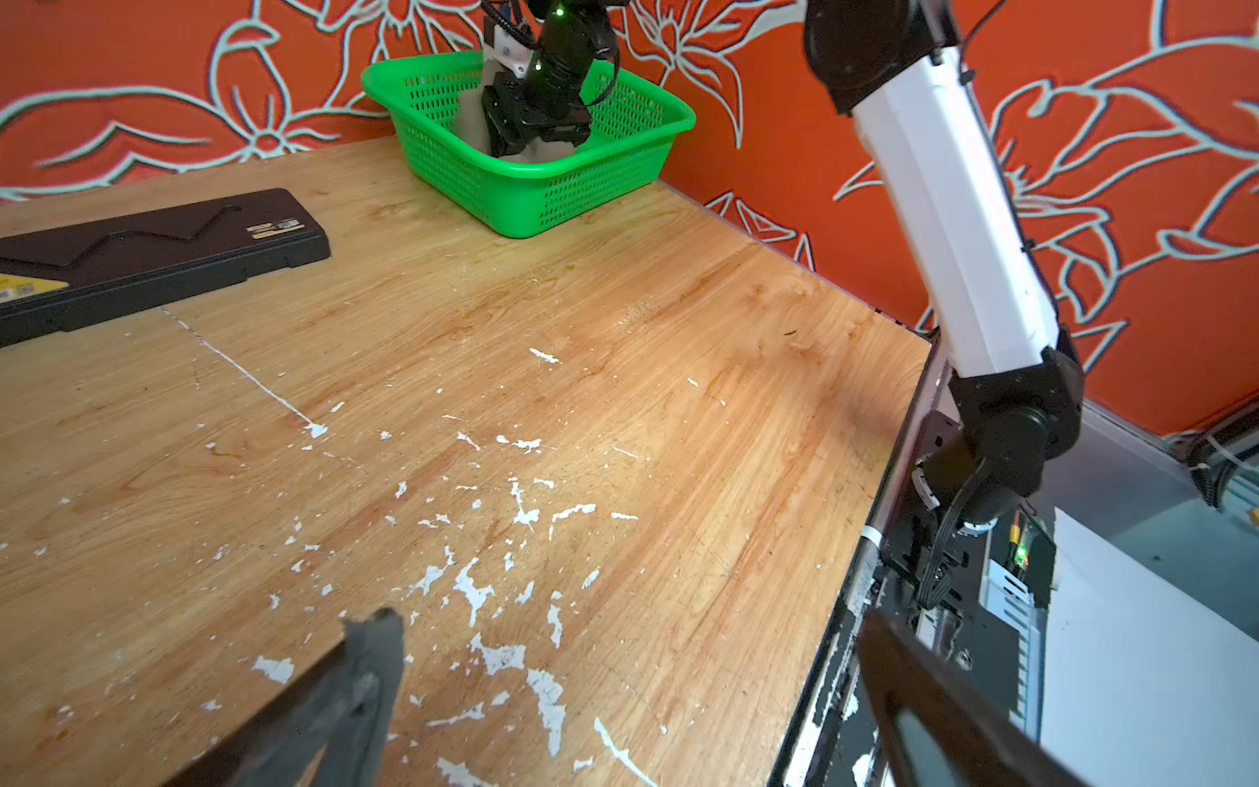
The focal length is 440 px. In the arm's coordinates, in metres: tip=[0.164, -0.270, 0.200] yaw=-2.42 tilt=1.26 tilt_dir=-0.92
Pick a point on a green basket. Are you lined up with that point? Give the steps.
Green basket: pixel (522, 198)
Going straight down, the gripper lands at: (561, 755)
Offset right in the image ≈ -0.096 m
Offset up in the image ≈ 0.420 m
Image right, in the arm's axes = (cos(yaw), sin(yaw)) = (cos(-2.42), sin(-2.42)) = (-0.751, -0.661)
Image up, in the arm's axes = (-sin(yaw), cos(yaw)) = (0.661, -0.751)
Move = offset right · image right + offset up · image up = -0.096 · (-0.751, -0.661) + 0.420 · (0.661, -0.751) = (0.350, -0.252) m
Target = tip + move = (0.164, -0.270) + (0.350, -0.252) = (0.514, -0.522) m
Distance to move = √(0.350² + (-0.252)²) = 0.431 m
Lined up (within 0.02 m)? 0.431 ≥ 0.02, so no
